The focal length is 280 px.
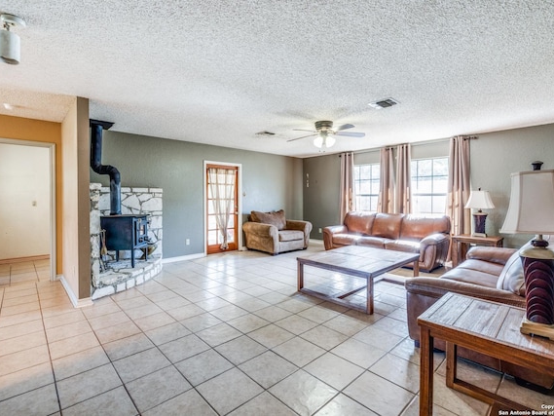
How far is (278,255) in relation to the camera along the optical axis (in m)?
6.16

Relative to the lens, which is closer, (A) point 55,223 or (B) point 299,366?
(B) point 299,366

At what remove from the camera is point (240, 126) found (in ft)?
15.1

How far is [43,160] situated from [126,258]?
2.86 meters

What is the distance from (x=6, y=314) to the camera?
3020 millimetres

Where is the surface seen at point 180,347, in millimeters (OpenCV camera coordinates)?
(-820, 1179, 2391)

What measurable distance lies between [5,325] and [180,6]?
11.0ft

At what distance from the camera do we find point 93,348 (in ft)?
7.74

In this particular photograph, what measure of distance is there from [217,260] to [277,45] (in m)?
4.39

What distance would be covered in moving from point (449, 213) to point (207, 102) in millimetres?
4808

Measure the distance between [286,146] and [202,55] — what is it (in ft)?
13.9

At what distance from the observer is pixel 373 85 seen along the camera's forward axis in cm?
296

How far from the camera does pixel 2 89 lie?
293 cm

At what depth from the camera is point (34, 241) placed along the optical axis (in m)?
5.52

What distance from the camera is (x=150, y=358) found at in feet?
7.30

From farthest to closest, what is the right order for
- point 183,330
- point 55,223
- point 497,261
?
point 55,223, point 497,261, point 183,330

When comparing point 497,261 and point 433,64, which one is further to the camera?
point 497,261

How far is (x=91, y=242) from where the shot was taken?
131 inches

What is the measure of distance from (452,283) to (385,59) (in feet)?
6.17

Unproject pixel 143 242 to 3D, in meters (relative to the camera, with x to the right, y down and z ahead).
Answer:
(-2.14, 0.54, 4.50)

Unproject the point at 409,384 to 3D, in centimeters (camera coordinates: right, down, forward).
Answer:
(89, 119, 194)

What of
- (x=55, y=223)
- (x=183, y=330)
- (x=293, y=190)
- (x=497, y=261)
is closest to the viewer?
(x=183, y=330)
